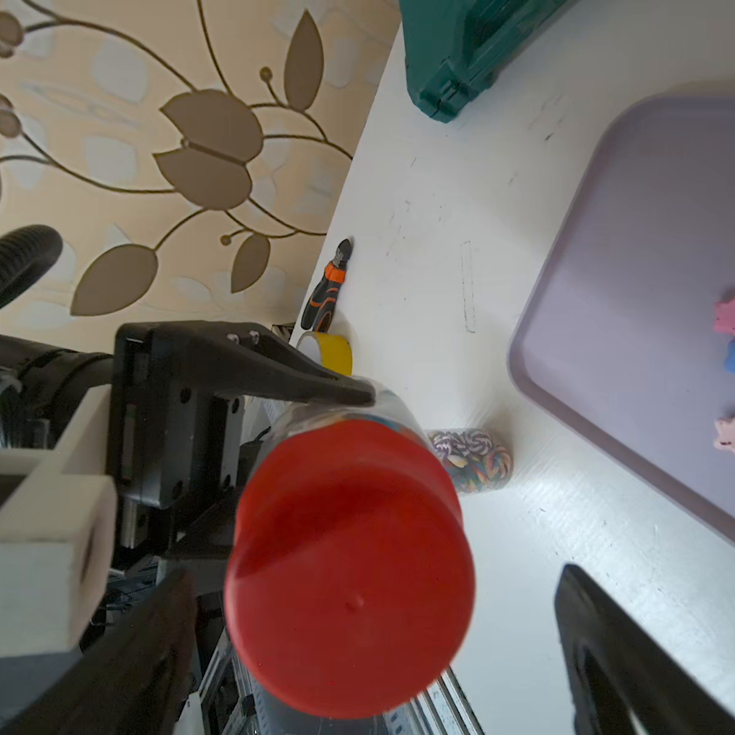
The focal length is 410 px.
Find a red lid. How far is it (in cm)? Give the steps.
Location: (347, 573)
Edges: (224, 590), (463, 525)
Size in the image = sqrt((463 - 224)**2 + (590 - 525)**2) = 248 px
True size ~ 5.9 cm
Distance from the camera = focal length * true size / size in the image = 410 * 5.9 / 248 = 9.8 cm
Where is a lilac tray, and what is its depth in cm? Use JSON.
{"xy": [625, 254], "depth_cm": 29.2}
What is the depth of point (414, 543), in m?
0.100
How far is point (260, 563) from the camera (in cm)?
9.7
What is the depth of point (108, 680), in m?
0.066
